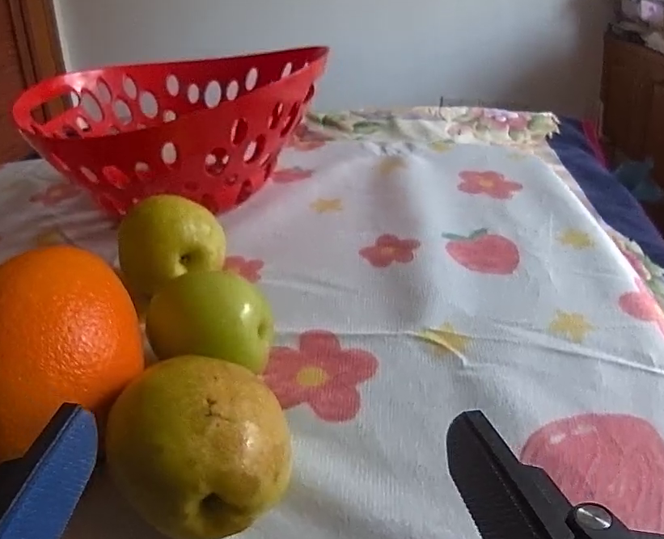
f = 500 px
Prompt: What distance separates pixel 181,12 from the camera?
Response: Approximately 192.2 cm.

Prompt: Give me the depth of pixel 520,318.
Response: Approximately 24.5 cm.

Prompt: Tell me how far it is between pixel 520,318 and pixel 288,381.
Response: About 12.3 cm.

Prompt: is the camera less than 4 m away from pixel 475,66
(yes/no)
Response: yes

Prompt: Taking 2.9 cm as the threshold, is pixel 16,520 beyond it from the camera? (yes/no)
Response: yes

